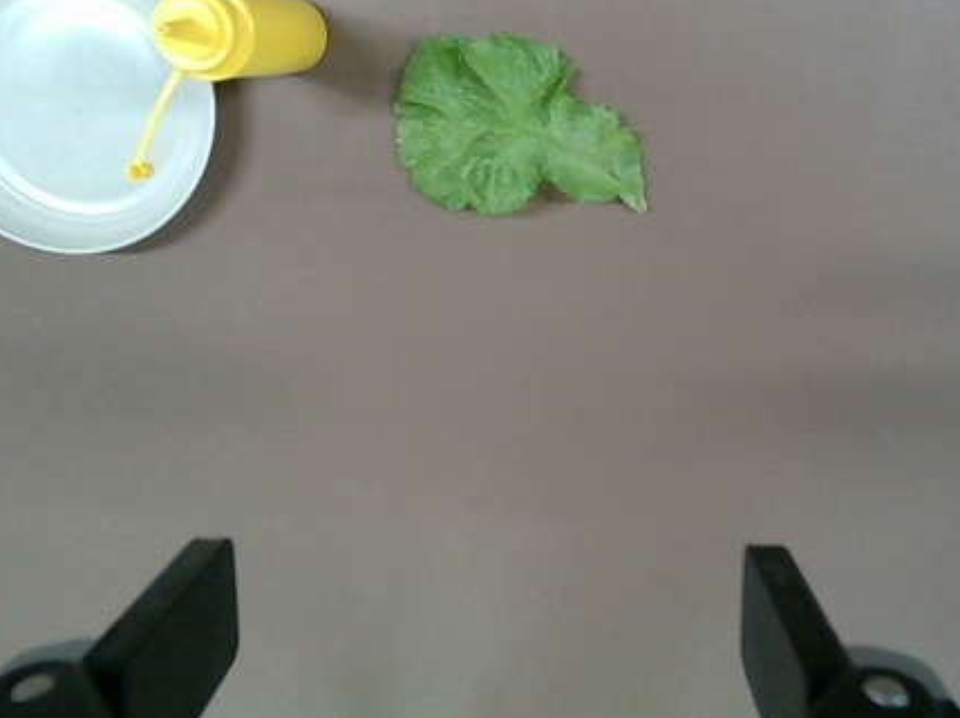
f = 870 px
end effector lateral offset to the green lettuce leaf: 2.5 cm left
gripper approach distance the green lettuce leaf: 39.3 cm
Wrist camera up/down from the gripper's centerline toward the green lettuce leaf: Up
